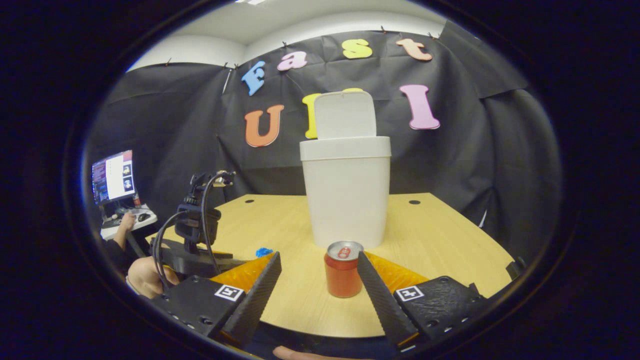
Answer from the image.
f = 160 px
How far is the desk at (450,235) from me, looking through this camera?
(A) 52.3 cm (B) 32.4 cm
B
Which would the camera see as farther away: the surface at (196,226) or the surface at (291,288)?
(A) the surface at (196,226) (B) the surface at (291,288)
B
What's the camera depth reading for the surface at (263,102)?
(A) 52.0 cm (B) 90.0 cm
B
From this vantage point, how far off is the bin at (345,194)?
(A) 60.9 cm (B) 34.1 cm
B
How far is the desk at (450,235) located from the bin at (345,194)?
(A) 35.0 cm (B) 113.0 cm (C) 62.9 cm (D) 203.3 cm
A
